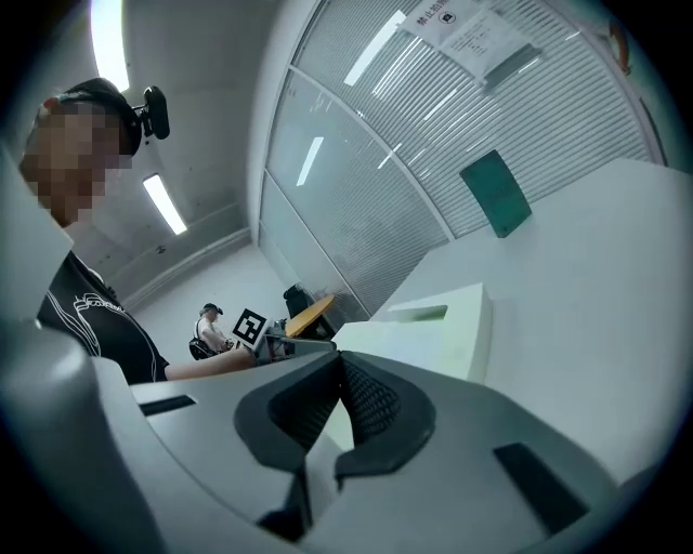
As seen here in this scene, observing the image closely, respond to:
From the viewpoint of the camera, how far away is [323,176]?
1.141 meters

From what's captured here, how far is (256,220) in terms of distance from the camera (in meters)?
2.608

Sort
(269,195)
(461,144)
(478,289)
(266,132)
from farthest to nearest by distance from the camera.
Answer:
(269,195) > (266,132) > (461,144) > (478,289)

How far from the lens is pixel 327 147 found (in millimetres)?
961

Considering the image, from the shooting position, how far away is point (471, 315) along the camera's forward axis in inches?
8.04

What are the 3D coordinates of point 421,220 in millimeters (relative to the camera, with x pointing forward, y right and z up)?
(829, 414, 295)

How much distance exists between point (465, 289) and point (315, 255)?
169.0 centimetres

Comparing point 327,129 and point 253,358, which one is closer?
point 253,358

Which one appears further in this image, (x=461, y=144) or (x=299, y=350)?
(x=461, y=144)

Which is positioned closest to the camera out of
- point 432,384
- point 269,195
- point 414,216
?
point 432,384

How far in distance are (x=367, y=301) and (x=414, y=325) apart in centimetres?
125.7

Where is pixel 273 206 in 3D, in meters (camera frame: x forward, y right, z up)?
(1.930, -0.944, 0.877)

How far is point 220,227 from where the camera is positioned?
3086 millimetres

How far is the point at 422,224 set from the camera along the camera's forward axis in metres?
0.839

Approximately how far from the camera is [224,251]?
3174mm

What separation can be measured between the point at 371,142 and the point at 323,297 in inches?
77.36

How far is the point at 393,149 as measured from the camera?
70.7 centimetres

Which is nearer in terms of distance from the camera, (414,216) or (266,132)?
(414,216)

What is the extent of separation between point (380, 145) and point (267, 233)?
93.46 inches

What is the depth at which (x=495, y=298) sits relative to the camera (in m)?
0.265

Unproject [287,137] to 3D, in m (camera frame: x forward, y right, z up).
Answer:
(1.135, -0.511, 1.182)

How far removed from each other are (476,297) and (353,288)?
145.2cm

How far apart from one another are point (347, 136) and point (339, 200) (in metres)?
0.449
